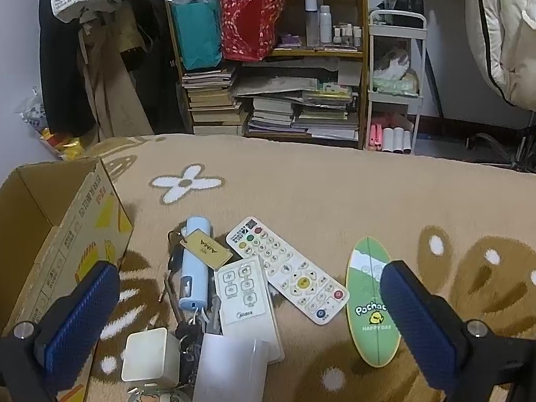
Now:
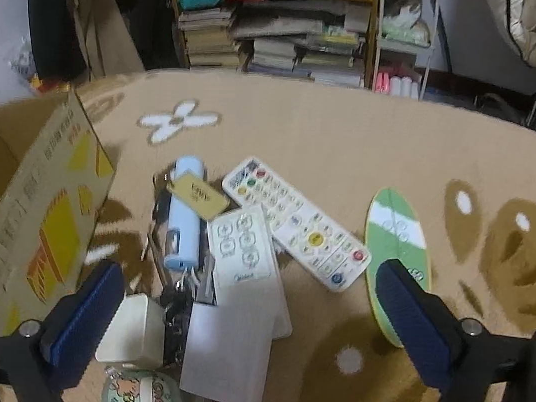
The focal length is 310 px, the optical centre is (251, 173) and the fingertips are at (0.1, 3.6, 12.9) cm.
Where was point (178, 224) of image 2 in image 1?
[190, 273]
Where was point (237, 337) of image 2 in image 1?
[240, 359]
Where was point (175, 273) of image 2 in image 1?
[188, 313]
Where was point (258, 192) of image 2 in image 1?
[256, 245]
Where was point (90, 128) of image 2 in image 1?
[113, 191]
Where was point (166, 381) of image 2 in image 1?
[181, 396]
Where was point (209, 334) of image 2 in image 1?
[216, 357]
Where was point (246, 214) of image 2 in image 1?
[246, 264]
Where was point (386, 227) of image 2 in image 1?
[365, 271]
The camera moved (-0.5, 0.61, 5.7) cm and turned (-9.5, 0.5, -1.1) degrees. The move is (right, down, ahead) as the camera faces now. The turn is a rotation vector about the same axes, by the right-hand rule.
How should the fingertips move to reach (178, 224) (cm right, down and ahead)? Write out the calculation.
Match in image 1: (190, 273)
Lens distortion: too large to triangulate
Depth by eye ≈ 24.1 cm
Right of the camera ≈ -5.8 cm
Down from the camera ≈ 4.1 cm
Offset = (right, down, depth) - fingertips = (-5.8, 4.1, 24.1) - (0.1, 3.6, 12.9) = (-5.9, 0.5, 11.2) cm
Would the fingertips close on that exact spot? no
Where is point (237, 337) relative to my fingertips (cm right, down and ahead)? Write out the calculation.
Match in image 1: (240, 359)
Lens distortion: too large to triangulate
Depth by eye ≈ 16.4 cm
Right of the camera ≈ -0.8 cm
Down from the camera ≈ 9.6 cm
Offset = (right, down, depth) - fingertips = (-0.8, 9.6, 16.4) - (0.1, 3.6, 12.9) = (-0.9, 6.0, 3.5) cm
Would the fingertips close on that exact spot? no
